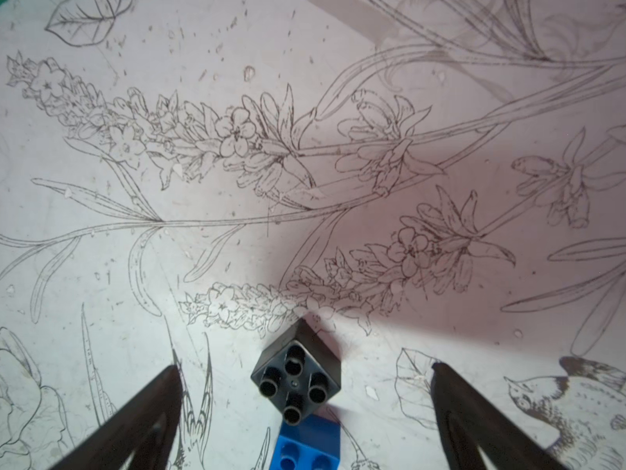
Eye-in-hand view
how far away is the blue brick at (308,447) from the camera in this shot
Tell me briefly.
Answer: Looks like 0.131 metres.
What's the spatial distance between the black brick at (296,382) and the blue brick at (308,447)? Tell me briefly.
Answer: I get 0.033 metres.
Farther one, pixel (102,347) or the black brick at (296,382)? Tell me briefly.
Answer: Pixel (102,347) is the more distant one.
the depth at pixel (279,420)? Tell me briefly.
Answer: About 0.153 metres.
Work out how far pixel (552,232) is from the camera's viewpoint. Tell me briefly.
Answer: Its depth is about 0.122 metres.
What distance separates pixel (304,155) from the camera? Tell me briefly.
Answer: 0.128 metres from the camera.
